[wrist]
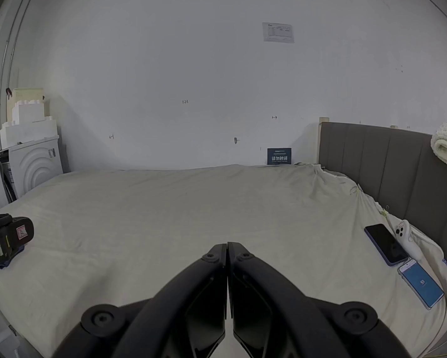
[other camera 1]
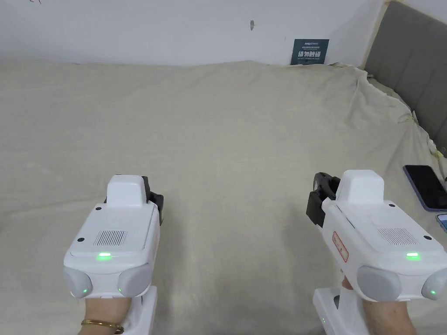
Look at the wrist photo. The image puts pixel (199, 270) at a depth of 3.0 inches.
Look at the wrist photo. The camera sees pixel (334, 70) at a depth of 38.5 inches.
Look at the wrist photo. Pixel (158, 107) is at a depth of 44.9 inches.
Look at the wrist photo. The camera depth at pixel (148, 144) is 48.3 inches.
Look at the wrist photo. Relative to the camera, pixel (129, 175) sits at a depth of 42.1 inches.
